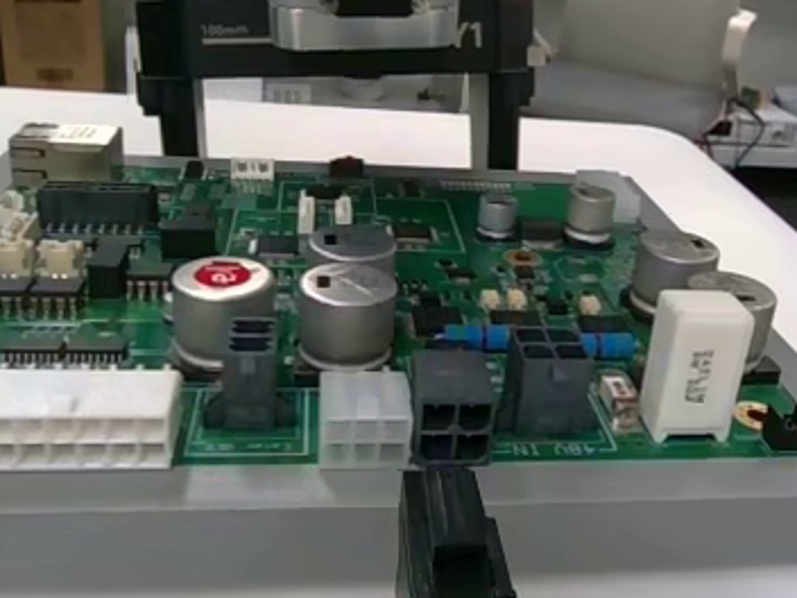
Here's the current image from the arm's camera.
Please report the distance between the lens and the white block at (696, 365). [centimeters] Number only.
14.4
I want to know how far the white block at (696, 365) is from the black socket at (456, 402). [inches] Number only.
1.6
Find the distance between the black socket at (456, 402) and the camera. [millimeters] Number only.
133
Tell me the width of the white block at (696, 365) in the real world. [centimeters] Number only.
1.6
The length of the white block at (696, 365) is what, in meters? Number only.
0.025
